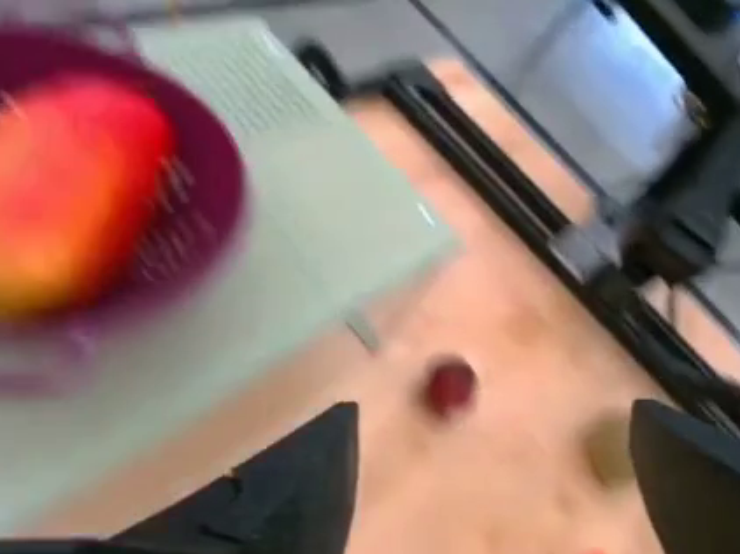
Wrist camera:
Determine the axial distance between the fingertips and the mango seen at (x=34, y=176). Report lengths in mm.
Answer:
110 mm
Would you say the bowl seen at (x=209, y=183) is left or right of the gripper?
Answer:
left
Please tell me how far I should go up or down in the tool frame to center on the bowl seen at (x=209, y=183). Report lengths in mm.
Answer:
up by 28 mm
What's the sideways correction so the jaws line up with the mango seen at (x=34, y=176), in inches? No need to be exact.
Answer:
left by 6 in
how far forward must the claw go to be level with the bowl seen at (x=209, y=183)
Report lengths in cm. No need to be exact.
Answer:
16 cm
